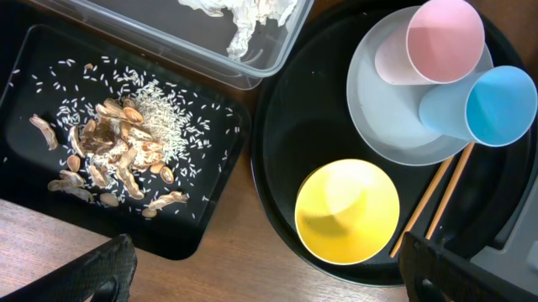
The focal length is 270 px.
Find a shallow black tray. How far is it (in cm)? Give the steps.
Pixel: (166, 235)
Opposite edges: (57, 217), (131, 54)
Apparent span = √((131 − 57)² + (217 − 54)²) = 179 px
True span ≈ 19.4 cm
Depth = focal length × true span / apparent span = 270 × 19.4 / 179 = 29.3 cm
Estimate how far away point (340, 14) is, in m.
0.316
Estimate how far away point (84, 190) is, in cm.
30.8
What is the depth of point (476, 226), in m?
0.368
